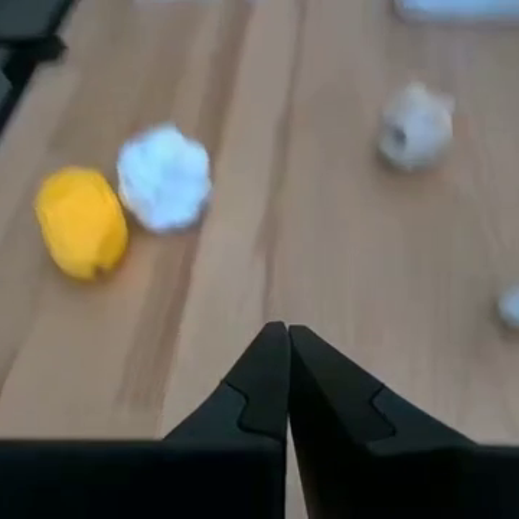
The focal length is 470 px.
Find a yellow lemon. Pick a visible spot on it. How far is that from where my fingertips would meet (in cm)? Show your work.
Where the fingertips would meet: at (293, 341), depth: about 10.9 cm
Yellow lemon: at (77, 203), depth: about 25.7 cm
Ahead = object depth - fingertip depth = 25.7 - 10.9 = 14.8 cm
Right of the fingertips: about -10.5 cm
Down from the fingertips: about -5.0 cm
Straight-line distance = sqrt(ahead^2 + right^2 + down^2) = sqrt(14.8^2 + (-10.5)^2 + (-5.0)^2) = 18.8 cm
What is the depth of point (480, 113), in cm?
30.2
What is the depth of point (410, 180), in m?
0.283
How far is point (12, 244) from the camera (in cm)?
31.0
